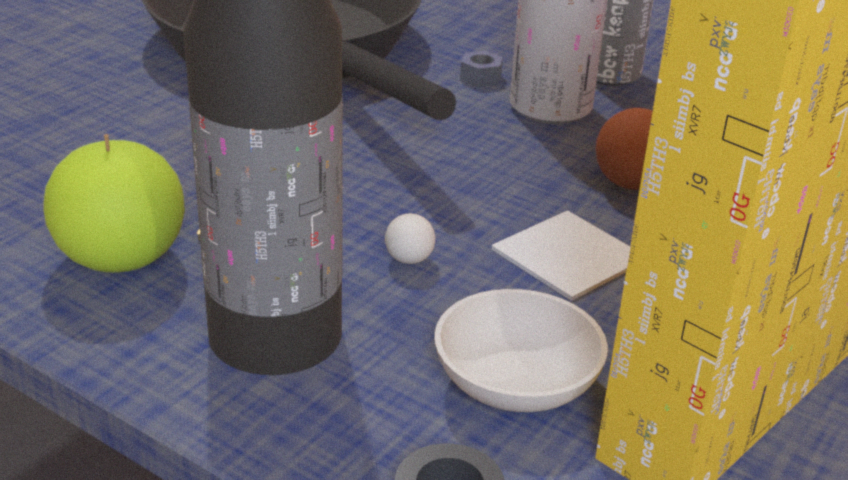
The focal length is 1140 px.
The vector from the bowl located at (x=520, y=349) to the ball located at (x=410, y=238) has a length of 10.4 centimeters.
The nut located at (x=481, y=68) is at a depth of 92.5 centimeters.
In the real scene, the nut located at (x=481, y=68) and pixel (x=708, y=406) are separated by 47.4 centimeters, point to point.
